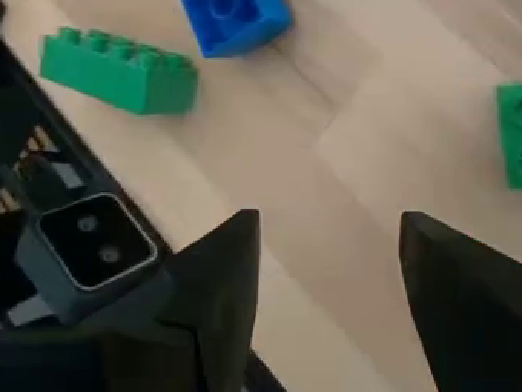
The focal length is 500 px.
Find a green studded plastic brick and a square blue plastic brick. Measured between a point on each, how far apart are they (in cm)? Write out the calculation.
Green studded plastic brick: pixel (128, 74), depth ≈ 19.8 cm
Square blue plastic brick: pixel (237, 9), depth ≈ 18.1 cm
Offset in the image plane ≈ 5.0 cm
Depth offset = 19.8 - 18.1 = 1.7 cm
Total distance = sqrt(offset in the image plane^2 + depth offset^2) = sqrt(5.0^2 + 1.7^2) = 5.3 cm
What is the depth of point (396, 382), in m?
0.20
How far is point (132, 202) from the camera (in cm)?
25.1
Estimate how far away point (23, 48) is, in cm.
27.6
